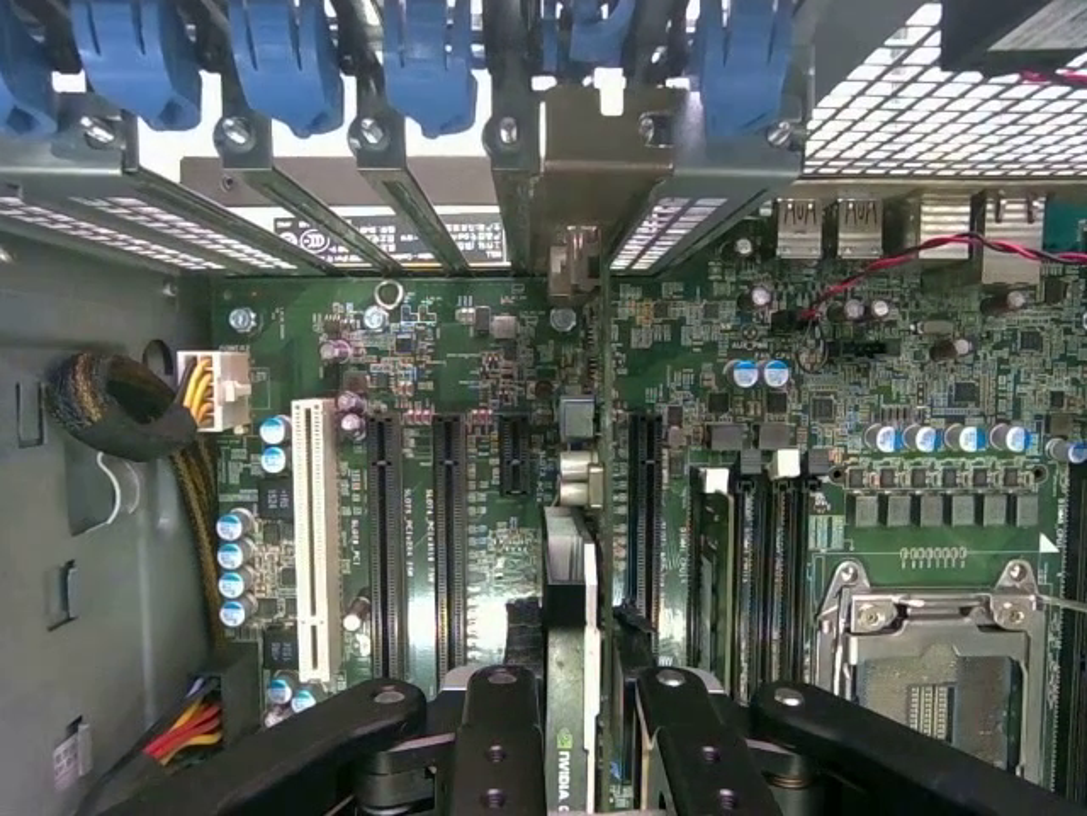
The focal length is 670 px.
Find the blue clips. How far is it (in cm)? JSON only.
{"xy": [427, 62], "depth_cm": 8.3}
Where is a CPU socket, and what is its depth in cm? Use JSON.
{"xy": [936, 665], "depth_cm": 21.5}
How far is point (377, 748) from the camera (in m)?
0.090
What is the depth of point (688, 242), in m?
0.158
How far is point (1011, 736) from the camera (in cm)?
21.7
